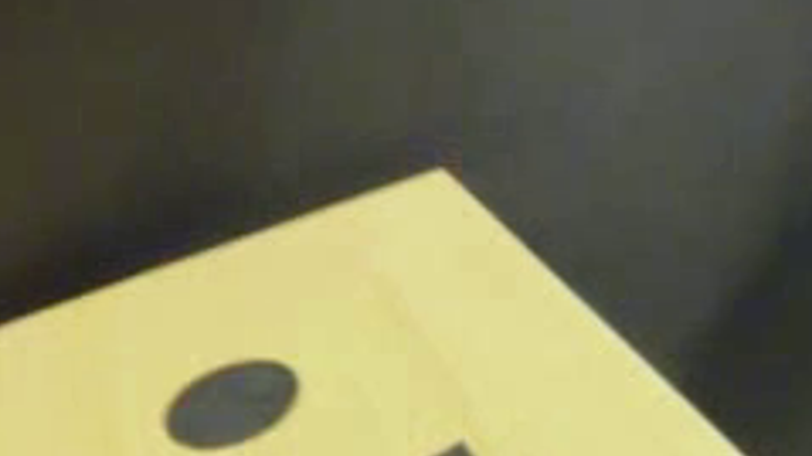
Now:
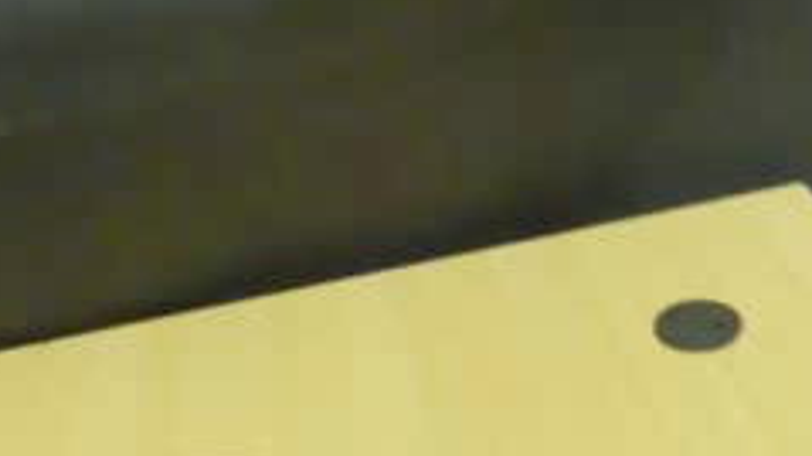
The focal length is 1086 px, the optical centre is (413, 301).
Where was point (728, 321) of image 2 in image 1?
[279, 390]
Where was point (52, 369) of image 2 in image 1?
out of view
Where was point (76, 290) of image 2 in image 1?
out of view
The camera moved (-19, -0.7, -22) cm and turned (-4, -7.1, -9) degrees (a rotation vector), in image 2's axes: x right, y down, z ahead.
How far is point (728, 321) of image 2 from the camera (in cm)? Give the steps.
Same point in image 1: (279, 390)
Lens distortion: too large to triangulate
Depth by eye: about 61.1 cm
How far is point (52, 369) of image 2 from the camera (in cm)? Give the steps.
Same point in image 1: out of view, so can't triangulate
Depth by eye: about 69.3 cm
